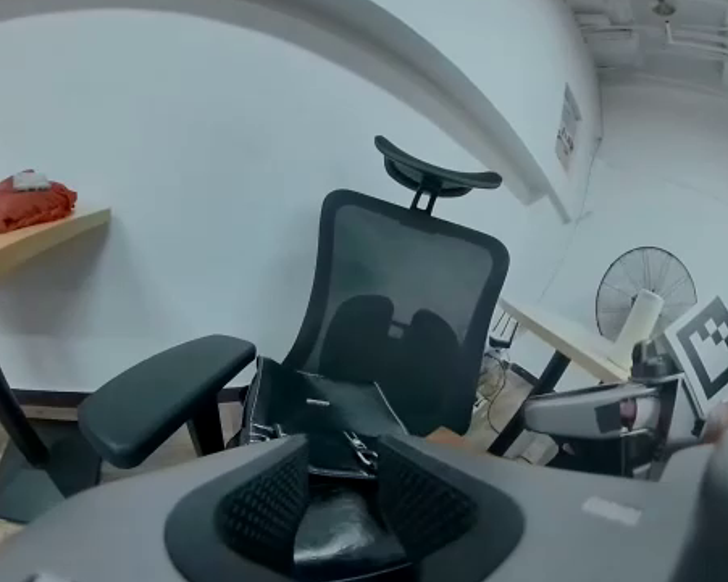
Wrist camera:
Prompt: camera to the spot at x=447, y=129 distance pls
Tell me briefly.
Response: It's 93.6 cm away.

Prompt: Figure out whether the spot at x=405, y=139 or the spot at x=162, y=349 is nearer the camera. Tell me briefly.
Response: The spot at x=162, y=349.

Prompt: How far from the spot at x=162, y=349 is the spot at x=320, y=174? Tell me briefly.
Response: About 75.0 cm apart.

